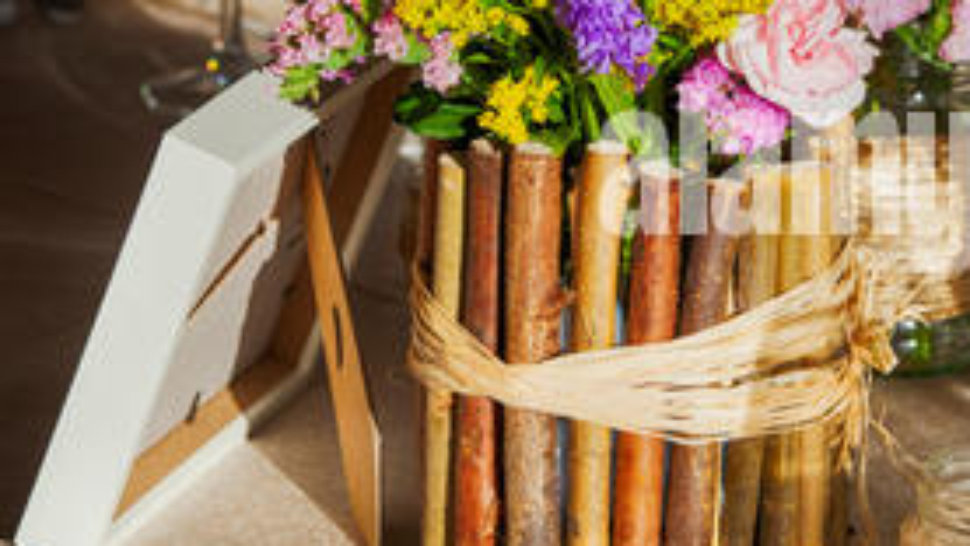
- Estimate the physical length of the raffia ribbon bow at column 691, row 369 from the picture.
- 0.16 metres
